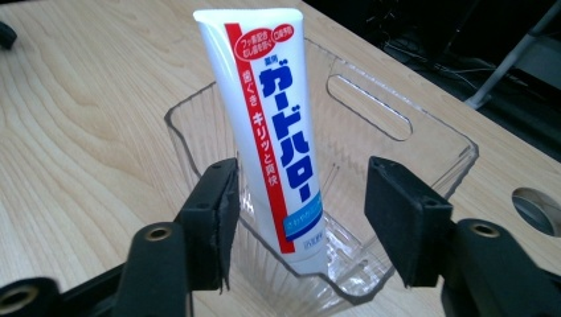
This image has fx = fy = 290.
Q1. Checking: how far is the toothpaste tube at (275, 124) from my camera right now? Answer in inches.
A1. roughly 5.1 inches

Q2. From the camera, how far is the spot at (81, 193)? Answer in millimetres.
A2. roughly 207 millimetres

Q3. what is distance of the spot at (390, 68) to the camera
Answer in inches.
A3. roughly 14.4 inches

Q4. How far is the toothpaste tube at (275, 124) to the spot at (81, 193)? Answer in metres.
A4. roughly 0.166 metres

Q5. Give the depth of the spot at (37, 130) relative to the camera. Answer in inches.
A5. roughly 9.3 inches

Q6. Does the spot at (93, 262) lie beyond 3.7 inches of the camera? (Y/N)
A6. Y

